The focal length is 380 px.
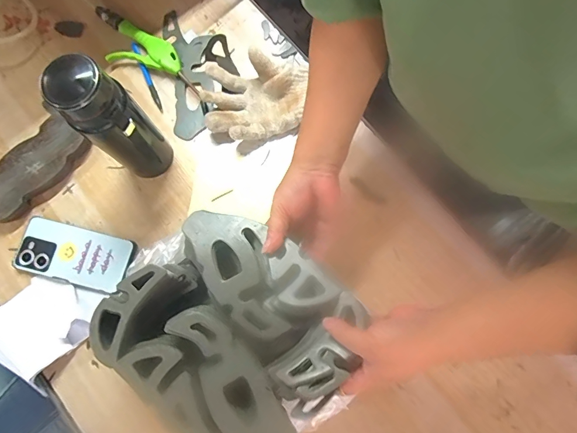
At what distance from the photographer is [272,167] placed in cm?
59.6

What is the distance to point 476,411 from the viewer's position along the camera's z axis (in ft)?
1.756

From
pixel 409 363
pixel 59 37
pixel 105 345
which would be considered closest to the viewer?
pixel 409 363

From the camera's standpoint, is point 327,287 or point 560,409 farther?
point 560,409

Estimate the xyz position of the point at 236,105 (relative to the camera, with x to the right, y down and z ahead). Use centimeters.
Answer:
(-8.0, -17.2, 59.3)

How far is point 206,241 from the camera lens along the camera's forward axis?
1.504ft

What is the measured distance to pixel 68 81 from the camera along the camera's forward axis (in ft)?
1.299

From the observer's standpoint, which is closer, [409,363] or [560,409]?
[409,363]

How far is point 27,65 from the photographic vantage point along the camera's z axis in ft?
2.114

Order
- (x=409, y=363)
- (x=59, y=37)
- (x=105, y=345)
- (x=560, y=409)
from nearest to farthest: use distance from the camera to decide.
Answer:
(x=409, y=363) → (x=105, y=345) → (x=560, y=409) → (x=59, y=37)

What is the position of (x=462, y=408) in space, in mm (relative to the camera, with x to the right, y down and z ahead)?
(242, 268, 537)

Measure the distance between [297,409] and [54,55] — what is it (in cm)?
67.9

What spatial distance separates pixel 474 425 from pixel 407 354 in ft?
0.920

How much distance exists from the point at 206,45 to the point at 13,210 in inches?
15.54

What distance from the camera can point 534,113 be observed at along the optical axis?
0.248 metres

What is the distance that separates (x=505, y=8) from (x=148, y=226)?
0.515 metres

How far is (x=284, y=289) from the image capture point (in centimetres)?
43.1

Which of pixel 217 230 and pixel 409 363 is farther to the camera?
pixel 217 230

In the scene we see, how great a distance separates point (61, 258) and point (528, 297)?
590 millimetres

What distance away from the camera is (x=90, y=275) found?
1.835 ft

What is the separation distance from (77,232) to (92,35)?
0.342 metres

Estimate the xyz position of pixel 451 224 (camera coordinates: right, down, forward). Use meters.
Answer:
(0.259, 0.014, 0.614)

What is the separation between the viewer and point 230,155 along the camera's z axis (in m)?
0.605
